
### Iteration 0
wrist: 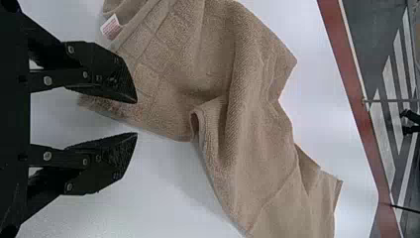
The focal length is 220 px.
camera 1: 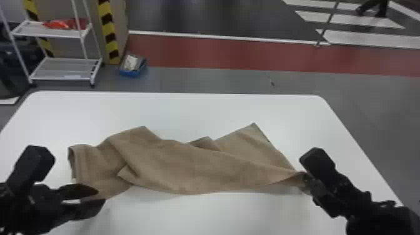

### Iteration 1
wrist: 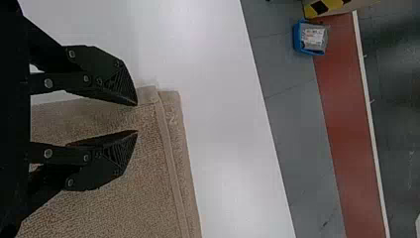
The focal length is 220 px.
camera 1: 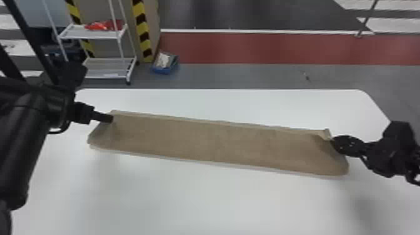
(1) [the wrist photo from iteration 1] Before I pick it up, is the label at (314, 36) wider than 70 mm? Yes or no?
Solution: Yes
